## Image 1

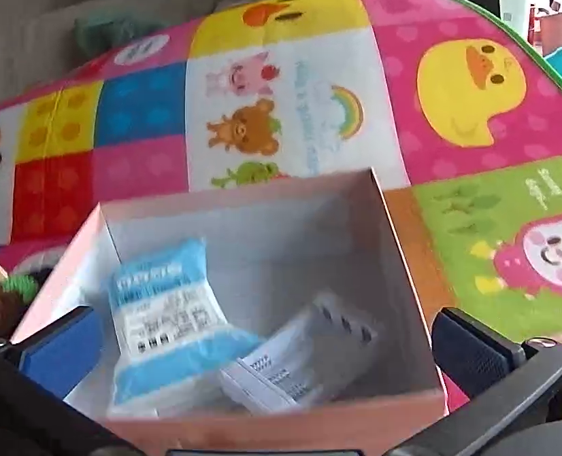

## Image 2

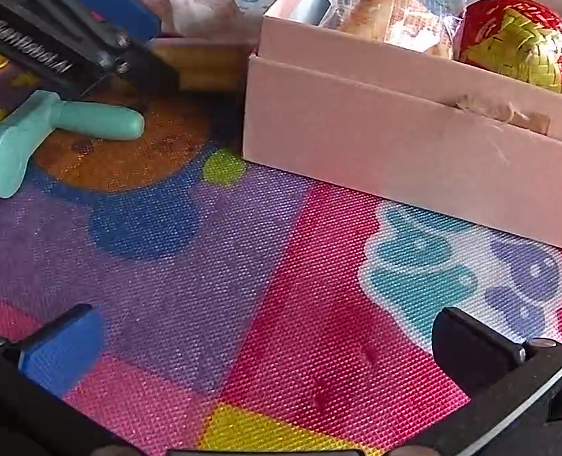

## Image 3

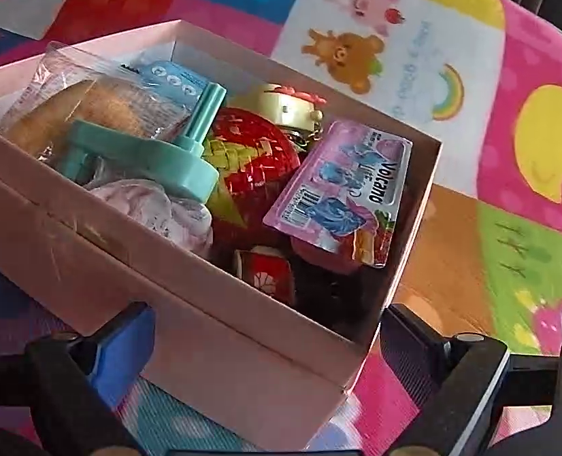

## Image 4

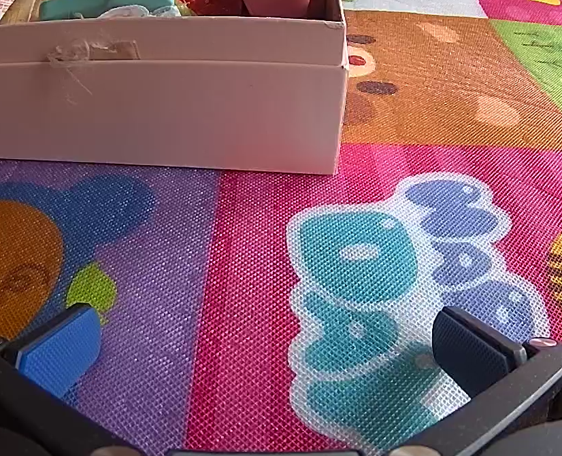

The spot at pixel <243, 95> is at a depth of 19 cm.
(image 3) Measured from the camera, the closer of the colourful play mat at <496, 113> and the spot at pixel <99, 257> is the spot at pixel <99, 257>.
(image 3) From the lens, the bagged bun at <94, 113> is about 20 cm away.
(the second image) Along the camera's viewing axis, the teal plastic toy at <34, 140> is 20 cm out.
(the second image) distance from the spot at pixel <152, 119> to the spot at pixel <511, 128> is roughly 16 cm
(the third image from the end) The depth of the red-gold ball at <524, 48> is 20 cm.
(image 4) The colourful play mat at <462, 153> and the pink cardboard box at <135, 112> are 15 cm apart.
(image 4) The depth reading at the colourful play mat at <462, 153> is 23 cm.
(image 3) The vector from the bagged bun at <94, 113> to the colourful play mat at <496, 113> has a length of 35 cm.
